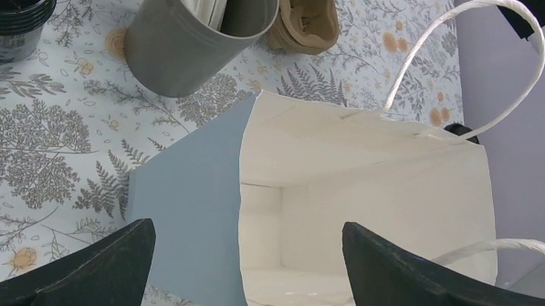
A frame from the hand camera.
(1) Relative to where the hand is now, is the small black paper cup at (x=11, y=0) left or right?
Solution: left
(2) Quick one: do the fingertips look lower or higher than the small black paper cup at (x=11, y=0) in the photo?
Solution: lower
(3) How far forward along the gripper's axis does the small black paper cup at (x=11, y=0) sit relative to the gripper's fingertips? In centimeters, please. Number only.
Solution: 25.3
